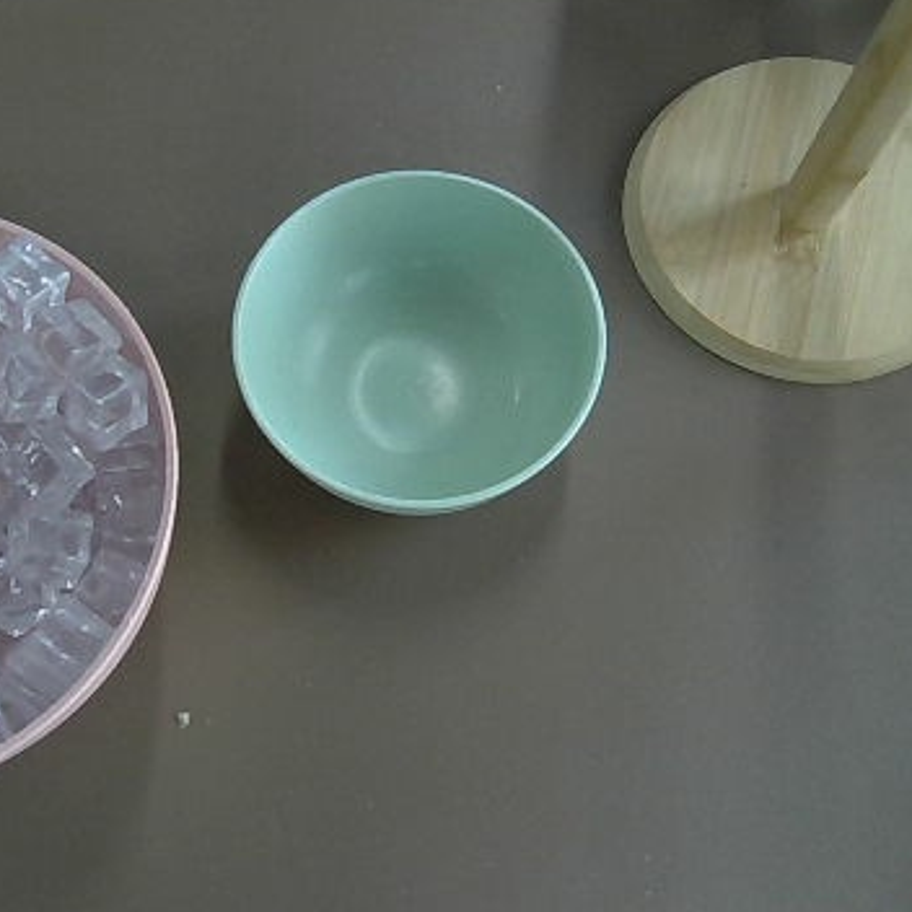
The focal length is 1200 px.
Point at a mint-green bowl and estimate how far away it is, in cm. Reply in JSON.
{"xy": [421, 338], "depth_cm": 47.9}
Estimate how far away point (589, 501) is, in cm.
47.0
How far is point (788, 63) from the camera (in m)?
0.522
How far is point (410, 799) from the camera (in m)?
0.434
